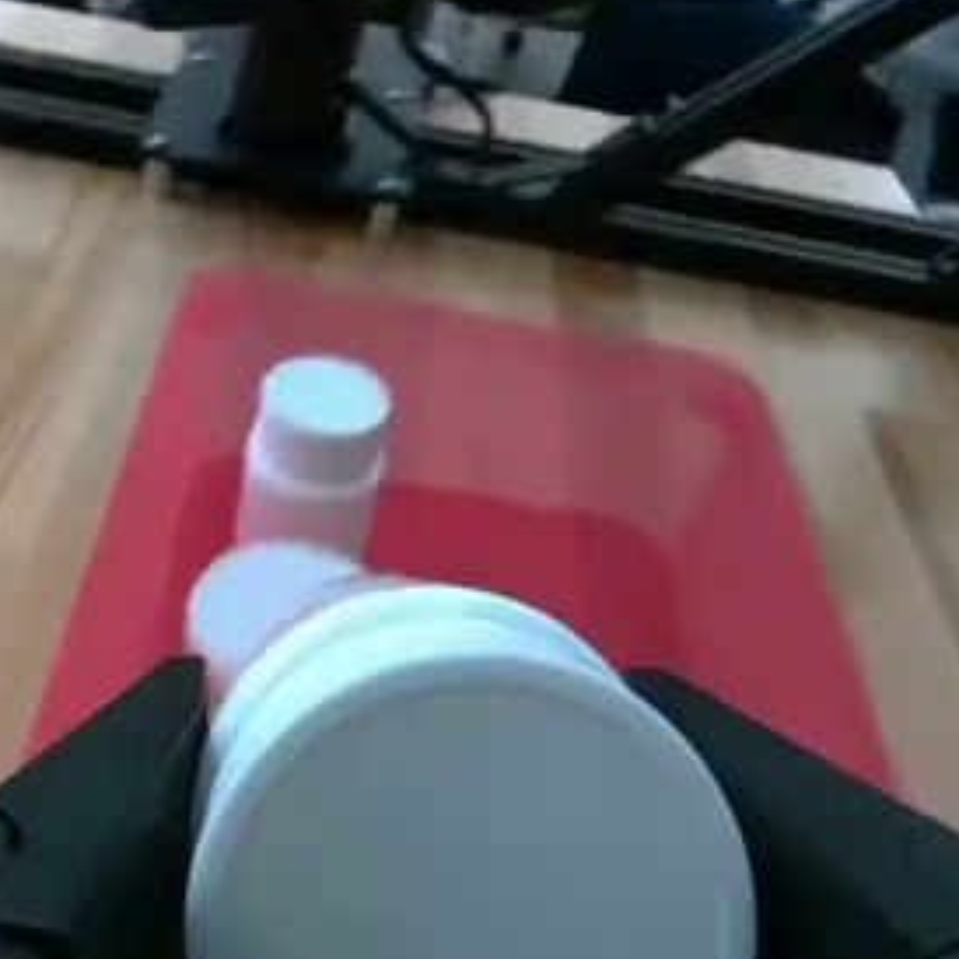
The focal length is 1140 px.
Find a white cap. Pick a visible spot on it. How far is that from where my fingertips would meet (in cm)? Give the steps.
Where the fingertips would meet: at (434, 729), depth ~ 11.0 cm
White cap: at (474, 922), depth ~ 6.9 cm
Forward = object depth - fingertip depth = 6.9 - 11.0 = -4.1 cm
Right of the fingertips ~ -0.1 cm
Down from the fingertips ~ 0.5 cm
Straight-line distance = sqrt(forward**2 + right**2 + down**2) = sqrt((-4.1)**2 + (-0.1)**2 + 0.5**2) = 4.1 cm
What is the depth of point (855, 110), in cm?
173.9
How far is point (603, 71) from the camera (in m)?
1.851
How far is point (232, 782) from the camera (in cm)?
7.0
